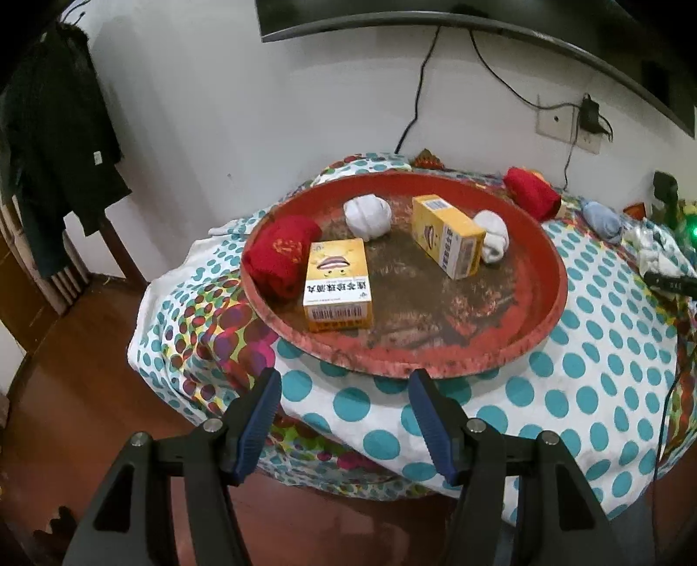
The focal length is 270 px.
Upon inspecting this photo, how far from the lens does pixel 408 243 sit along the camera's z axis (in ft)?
0.953

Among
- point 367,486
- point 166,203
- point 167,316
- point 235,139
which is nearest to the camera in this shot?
point 167,316

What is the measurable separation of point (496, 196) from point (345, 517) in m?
0.797

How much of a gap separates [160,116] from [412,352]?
2.971ft

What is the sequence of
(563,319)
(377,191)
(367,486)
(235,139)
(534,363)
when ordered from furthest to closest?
1. (235,139)
2. (367,486)
3. (377,191)
4. (563,319)
5. (534,363)

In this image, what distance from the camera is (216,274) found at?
1.647 feet

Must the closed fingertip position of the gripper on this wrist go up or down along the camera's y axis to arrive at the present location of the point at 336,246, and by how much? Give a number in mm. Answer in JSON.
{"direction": "up", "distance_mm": 85}

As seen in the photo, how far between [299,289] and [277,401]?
13.7 cm

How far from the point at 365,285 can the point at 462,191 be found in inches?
9.61

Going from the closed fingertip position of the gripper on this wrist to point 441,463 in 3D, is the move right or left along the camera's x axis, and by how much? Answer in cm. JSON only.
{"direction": "right", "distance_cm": 3.1}

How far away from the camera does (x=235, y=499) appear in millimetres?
597

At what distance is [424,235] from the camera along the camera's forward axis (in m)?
0.268

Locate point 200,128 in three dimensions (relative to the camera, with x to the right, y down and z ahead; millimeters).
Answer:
(-390, -467, 540)

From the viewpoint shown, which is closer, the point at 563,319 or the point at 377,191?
the point at 563,319

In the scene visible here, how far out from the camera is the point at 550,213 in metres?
0.309

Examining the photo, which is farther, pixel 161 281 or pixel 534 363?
pixel 161 281

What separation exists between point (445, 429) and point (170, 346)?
0.443m

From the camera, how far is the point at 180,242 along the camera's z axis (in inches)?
35.27

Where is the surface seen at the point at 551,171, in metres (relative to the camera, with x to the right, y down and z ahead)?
(0.440, -0.274, 0.389)

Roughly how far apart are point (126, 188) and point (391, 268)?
87.5cm

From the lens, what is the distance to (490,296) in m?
0.222

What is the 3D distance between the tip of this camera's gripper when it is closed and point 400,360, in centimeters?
7.2

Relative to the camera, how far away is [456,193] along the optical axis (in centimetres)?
33.9

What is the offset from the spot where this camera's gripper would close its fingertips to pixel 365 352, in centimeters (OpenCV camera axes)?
(1.7, 0.4, 6.7)

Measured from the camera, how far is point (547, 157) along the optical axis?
1.227 feet

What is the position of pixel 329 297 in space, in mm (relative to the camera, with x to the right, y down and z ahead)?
(-10, -2, 198)

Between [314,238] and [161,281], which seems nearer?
[314,238]
